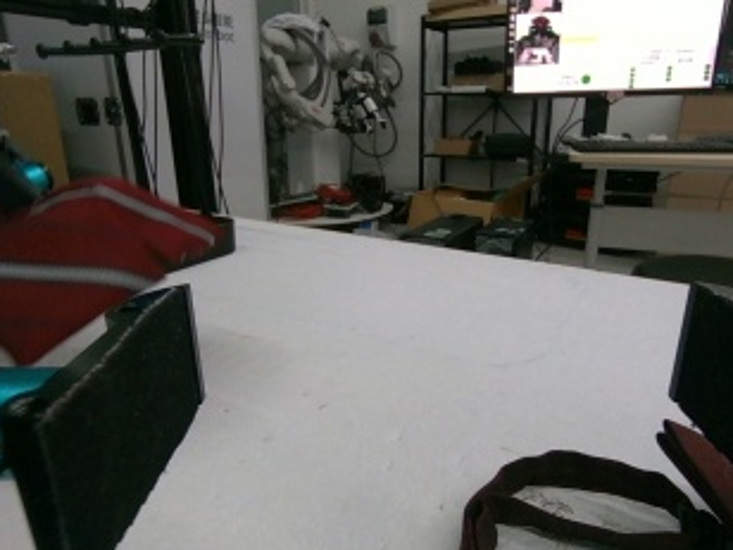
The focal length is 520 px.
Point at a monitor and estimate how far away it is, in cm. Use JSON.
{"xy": [589, 46], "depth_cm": 156.0}
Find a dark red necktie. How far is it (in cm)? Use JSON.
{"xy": [74, 253], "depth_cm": 19.7}
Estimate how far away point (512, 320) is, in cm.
33.7
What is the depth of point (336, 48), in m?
3.105
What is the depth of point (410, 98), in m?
3.422
